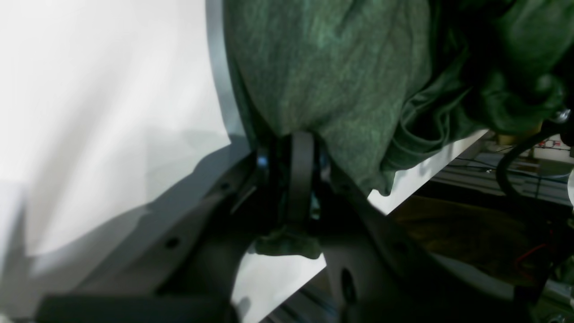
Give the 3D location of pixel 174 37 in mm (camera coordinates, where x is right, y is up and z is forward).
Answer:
(-44, 47, 90)

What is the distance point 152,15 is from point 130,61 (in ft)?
0.060

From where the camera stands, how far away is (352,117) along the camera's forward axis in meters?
0.120

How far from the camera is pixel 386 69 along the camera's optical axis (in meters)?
0.128

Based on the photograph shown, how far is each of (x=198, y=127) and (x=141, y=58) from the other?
0.031m

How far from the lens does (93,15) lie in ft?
0.244

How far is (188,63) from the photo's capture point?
9.5 centimetres

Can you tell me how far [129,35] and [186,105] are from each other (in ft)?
0.094

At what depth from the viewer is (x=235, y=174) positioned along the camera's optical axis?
3.56 inches

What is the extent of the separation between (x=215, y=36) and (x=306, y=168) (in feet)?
0.216

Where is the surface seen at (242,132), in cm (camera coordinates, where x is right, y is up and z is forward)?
(-2.3, 1.5, 11.4)

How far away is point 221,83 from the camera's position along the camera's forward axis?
10.5 cm

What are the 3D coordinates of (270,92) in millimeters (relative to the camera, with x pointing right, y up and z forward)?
(-9, 28, 96)

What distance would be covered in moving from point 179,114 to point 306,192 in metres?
0.059

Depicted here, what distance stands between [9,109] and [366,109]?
130 millimetres

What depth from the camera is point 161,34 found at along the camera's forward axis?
0.087 meters

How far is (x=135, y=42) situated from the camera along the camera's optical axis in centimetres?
8.3

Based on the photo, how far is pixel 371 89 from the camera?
4.90 inches
